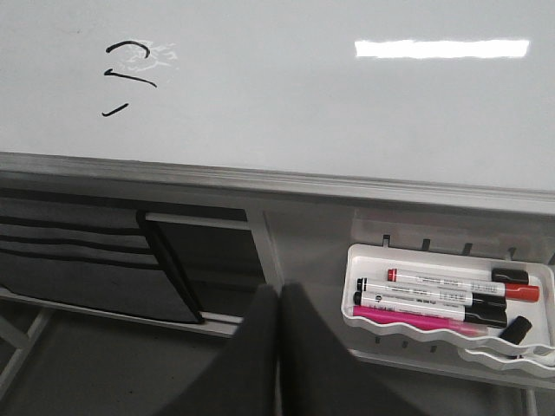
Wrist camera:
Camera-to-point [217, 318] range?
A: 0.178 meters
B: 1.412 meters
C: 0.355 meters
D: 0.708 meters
D
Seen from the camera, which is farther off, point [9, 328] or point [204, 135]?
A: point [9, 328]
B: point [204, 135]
A
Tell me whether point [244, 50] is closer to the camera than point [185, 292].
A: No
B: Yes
B
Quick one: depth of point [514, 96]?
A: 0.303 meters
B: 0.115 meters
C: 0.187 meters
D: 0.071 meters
A
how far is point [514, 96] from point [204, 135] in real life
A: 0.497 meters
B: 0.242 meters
B
